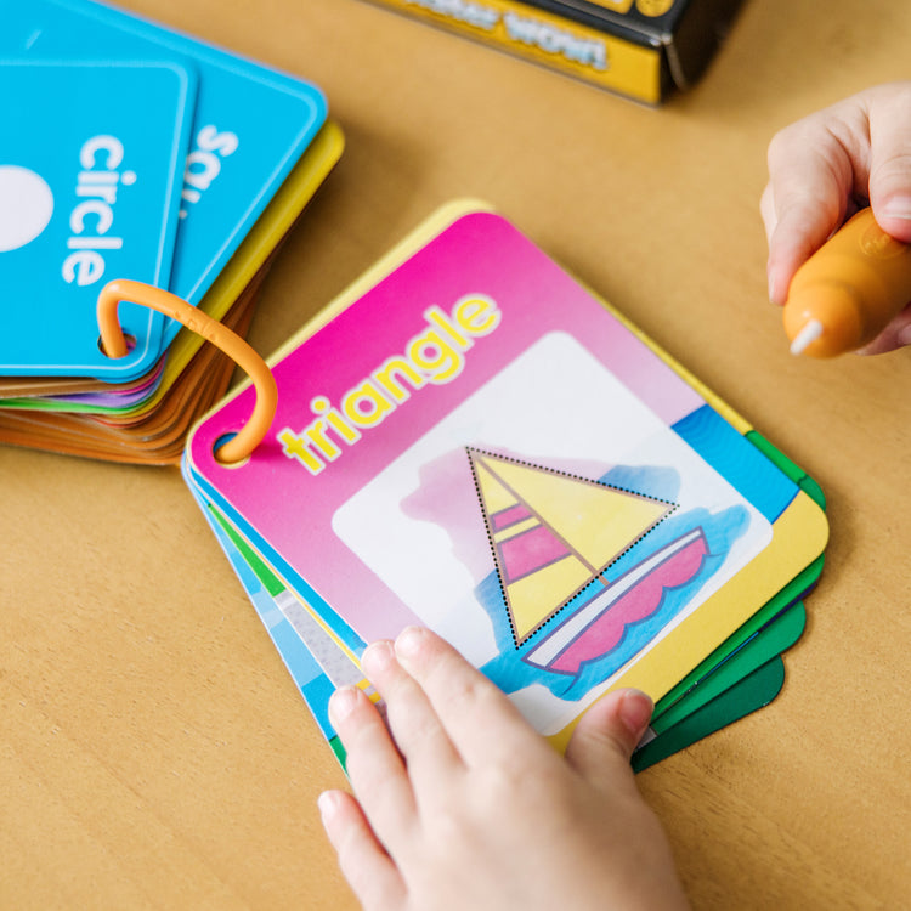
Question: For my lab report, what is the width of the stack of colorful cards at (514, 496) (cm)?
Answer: 8.4

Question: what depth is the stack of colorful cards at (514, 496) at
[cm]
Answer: 23.7

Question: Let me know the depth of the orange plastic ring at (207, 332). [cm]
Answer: 23.0

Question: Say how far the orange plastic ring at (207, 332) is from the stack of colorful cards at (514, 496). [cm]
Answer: 5.5

